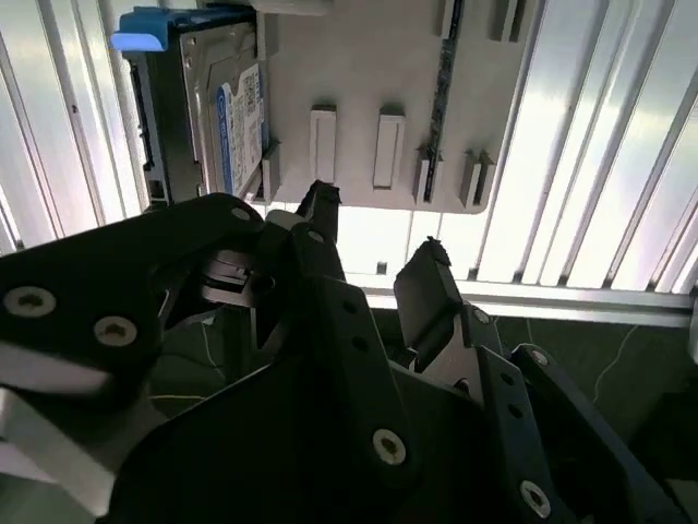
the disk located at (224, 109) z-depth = 19.7 centimeters.
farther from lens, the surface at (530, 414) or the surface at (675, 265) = The surface at (675, 265).
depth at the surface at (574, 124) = 30.9 centimeters.
